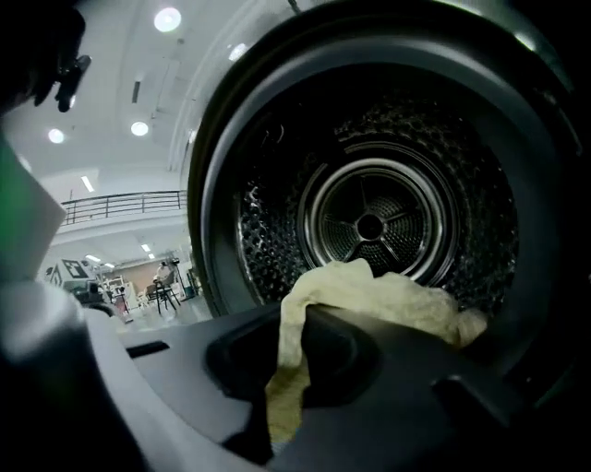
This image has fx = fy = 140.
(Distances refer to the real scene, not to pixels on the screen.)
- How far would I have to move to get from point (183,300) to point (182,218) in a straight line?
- 2.58 m.
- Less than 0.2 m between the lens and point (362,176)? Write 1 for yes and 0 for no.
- 0
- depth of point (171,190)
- 3.77 m.
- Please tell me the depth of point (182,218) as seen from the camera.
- 3.88 m.
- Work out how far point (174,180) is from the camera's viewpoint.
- 3.91 m.
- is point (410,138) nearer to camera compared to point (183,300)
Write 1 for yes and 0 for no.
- 1
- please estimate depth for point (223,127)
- 0.13 m.
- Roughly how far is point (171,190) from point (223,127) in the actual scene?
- 5.72 m.
